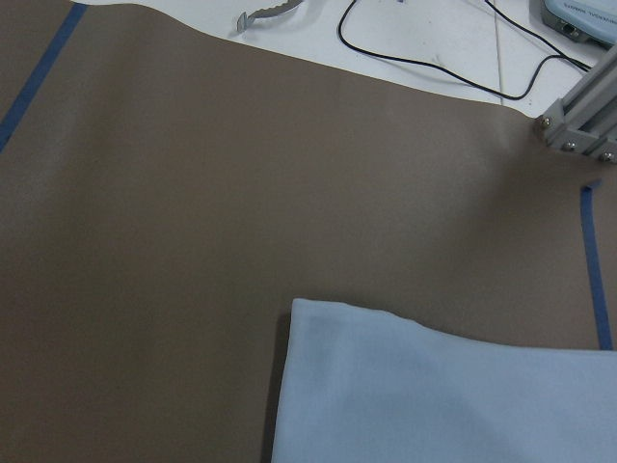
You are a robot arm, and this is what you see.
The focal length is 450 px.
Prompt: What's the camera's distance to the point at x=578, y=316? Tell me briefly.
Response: From the viewpoint of this photo, the point at x=578, y=316 is 0.293 meters away.

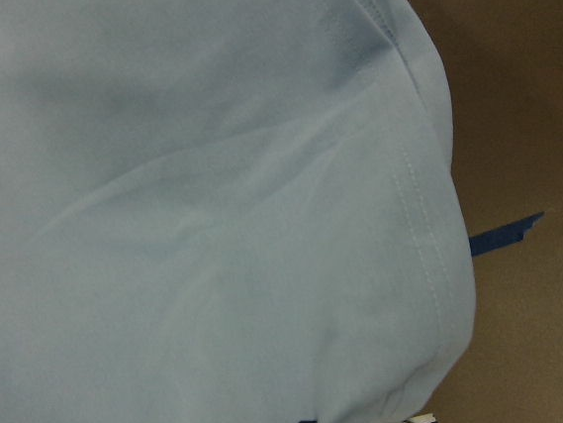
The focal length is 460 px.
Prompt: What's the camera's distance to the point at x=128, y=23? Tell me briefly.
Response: From the viewpoint of this photo, the point at x=128, y=23 is 0.240 meters away.

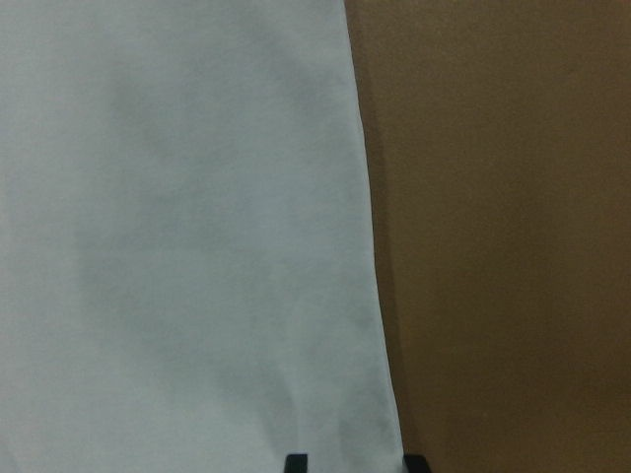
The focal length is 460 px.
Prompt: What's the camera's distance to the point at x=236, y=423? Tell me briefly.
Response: From the viewpoint of this photo, the point at x=236, y=423 is 0.168 meters away.

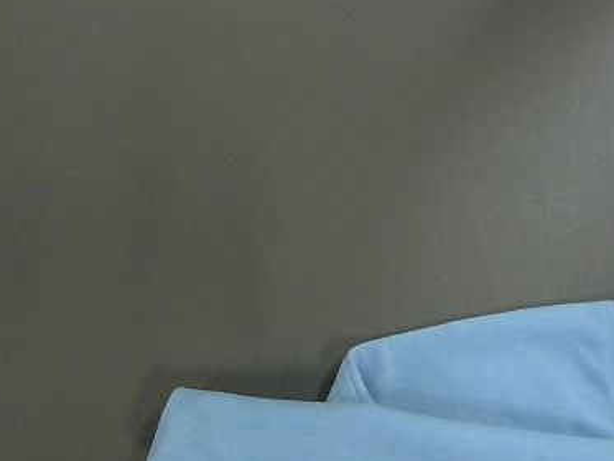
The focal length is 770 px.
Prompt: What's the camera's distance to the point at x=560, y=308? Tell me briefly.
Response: From the viewpoint of this photo, the point at x=560, y=308 is 0.326 meters away.

